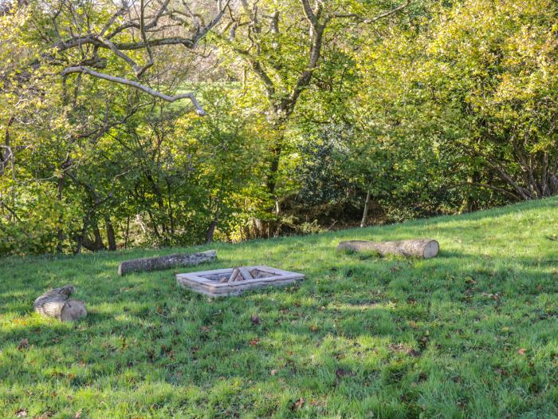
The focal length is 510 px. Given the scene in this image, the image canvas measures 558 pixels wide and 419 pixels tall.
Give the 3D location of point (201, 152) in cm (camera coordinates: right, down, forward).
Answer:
(-233, -172, 1542)

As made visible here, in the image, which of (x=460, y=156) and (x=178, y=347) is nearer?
(x=178, y=347)

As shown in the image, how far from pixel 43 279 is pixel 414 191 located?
1421 cm

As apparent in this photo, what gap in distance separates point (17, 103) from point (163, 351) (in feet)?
22.8

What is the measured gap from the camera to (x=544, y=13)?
57.0 ft

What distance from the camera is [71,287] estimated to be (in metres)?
8.62

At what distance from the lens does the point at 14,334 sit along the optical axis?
6.89 m

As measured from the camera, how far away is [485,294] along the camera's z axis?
291 inches

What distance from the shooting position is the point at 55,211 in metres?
11.3

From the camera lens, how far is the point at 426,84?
1950cm

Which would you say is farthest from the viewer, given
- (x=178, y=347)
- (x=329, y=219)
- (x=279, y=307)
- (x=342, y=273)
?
(x=329, y=219)

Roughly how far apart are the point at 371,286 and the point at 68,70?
28.1 feet

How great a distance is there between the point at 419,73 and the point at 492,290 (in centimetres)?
1319

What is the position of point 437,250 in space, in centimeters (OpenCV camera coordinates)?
(298, 77, 970)

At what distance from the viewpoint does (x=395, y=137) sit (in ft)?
60.7

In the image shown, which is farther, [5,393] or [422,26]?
[422,26]

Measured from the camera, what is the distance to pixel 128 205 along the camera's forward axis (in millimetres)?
15664

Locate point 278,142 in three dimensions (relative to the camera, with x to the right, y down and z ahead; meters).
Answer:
(-0.01, -2.46, 18.88)

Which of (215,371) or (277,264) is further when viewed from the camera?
(277,264)

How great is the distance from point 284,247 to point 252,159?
4.44 metres

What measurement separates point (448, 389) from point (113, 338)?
4090 millimetres

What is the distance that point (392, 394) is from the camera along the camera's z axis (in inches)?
185

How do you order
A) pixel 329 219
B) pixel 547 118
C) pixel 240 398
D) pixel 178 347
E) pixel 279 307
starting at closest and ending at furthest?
pixel 240 398, pixel 178 347, pixel 279 307, pixel 547 118, pixel 329 219
